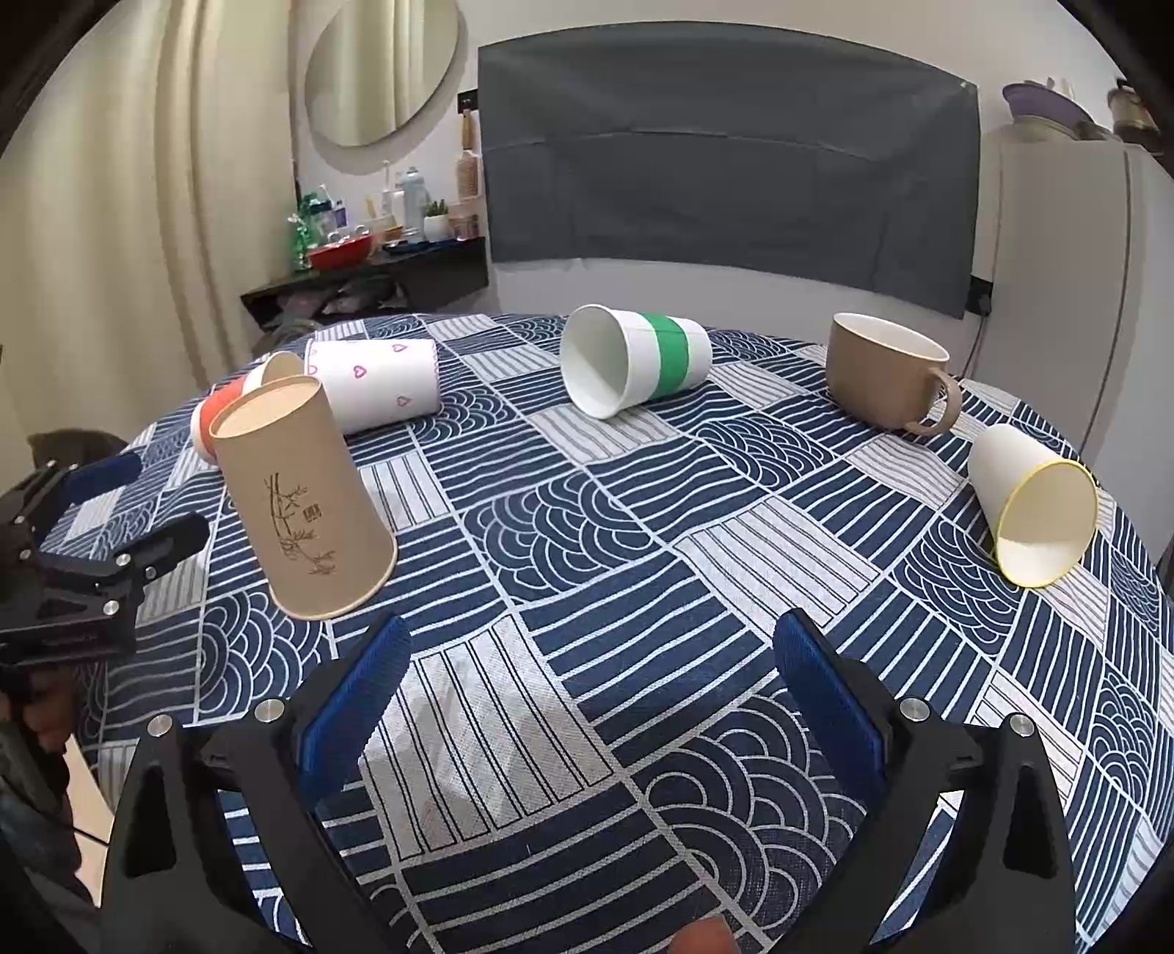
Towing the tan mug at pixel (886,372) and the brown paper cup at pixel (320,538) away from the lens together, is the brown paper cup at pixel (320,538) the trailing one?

yes

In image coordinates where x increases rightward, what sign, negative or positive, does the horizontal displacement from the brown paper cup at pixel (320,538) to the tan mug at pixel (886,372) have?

positive

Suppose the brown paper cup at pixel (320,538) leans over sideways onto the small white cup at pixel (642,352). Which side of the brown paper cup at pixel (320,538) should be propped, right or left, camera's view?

right

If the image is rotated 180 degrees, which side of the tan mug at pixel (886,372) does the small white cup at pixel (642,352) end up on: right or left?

right

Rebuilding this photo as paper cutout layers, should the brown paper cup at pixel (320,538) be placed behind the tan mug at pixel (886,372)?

no

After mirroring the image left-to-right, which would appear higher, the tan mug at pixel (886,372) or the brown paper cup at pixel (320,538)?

the tan mug

